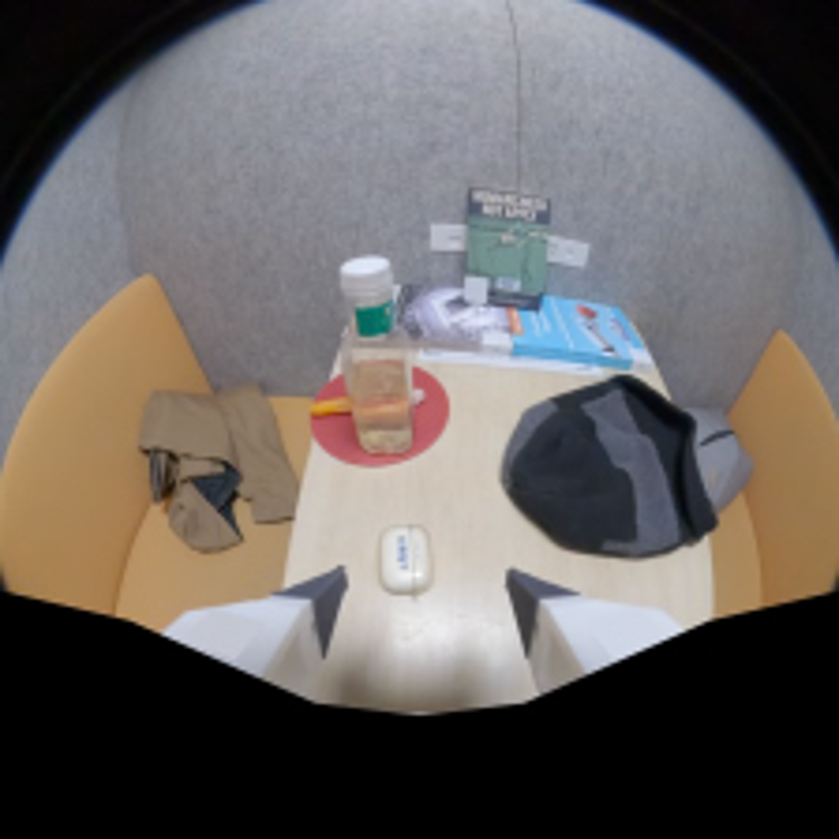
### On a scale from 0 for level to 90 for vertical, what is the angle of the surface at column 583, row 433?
31 degrees

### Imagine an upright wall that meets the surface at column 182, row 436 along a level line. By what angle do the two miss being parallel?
71 degrees

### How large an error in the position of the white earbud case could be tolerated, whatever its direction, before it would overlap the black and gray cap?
91 millimeters

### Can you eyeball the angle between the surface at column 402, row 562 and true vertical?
87 degrees

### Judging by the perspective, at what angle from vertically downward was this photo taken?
42 degrees

